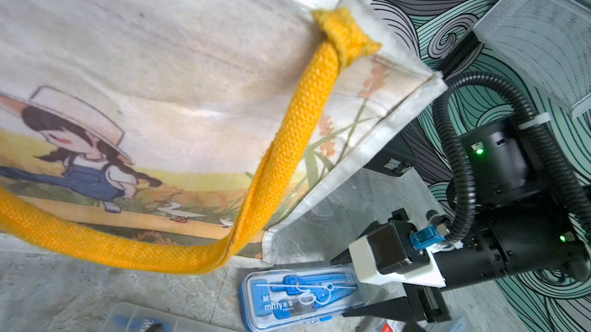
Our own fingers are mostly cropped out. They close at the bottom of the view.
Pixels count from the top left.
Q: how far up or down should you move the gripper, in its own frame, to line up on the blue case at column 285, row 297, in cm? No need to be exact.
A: 11 cm down
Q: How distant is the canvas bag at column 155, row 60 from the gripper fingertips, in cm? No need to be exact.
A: 10 cm
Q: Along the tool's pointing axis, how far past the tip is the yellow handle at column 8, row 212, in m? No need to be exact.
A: 0.03 m
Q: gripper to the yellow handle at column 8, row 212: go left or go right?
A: Left
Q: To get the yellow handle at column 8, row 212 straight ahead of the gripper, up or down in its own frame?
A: Up
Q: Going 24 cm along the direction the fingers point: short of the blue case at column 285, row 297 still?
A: No
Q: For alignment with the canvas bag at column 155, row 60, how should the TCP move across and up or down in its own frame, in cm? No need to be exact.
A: 4 cm left and 9 cm up
